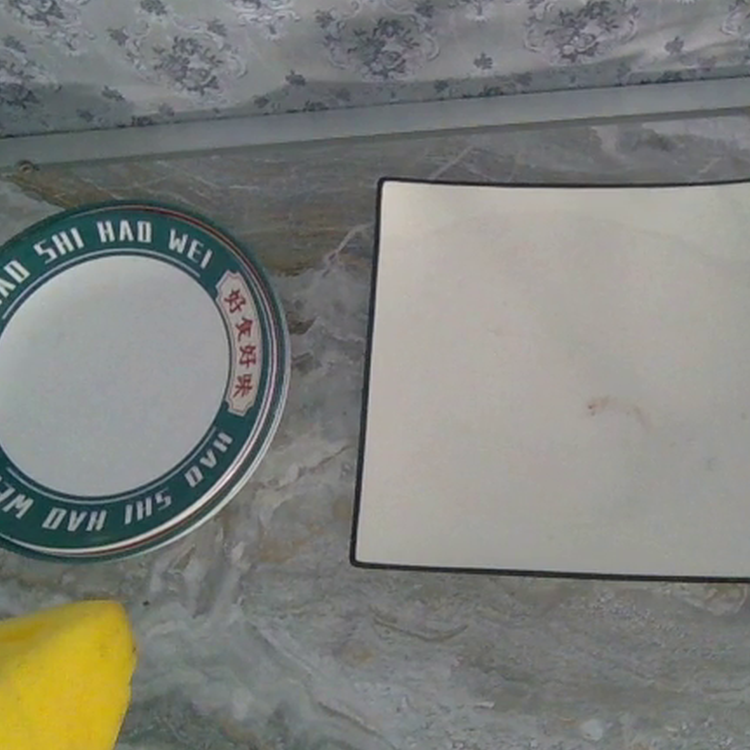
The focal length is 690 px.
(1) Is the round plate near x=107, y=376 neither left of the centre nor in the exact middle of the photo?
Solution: no
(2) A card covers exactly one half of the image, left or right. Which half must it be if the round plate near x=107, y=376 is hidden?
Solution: left
